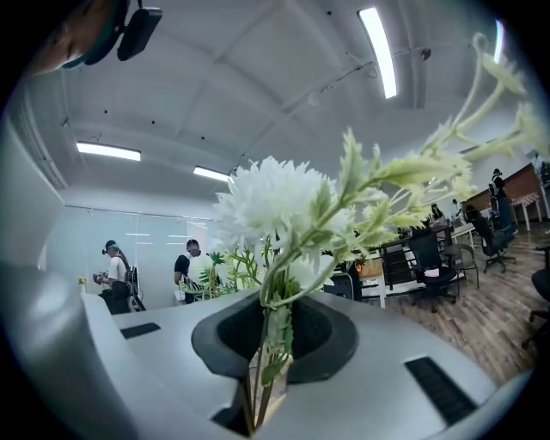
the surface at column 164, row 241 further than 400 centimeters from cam no
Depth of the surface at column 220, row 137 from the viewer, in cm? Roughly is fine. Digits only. 250
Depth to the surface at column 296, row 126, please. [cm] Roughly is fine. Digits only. 263
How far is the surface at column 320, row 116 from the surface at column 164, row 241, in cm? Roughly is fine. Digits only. 454
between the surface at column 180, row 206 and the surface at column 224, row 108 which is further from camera surface at column 180, row 206
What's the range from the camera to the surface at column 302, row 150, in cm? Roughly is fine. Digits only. 331
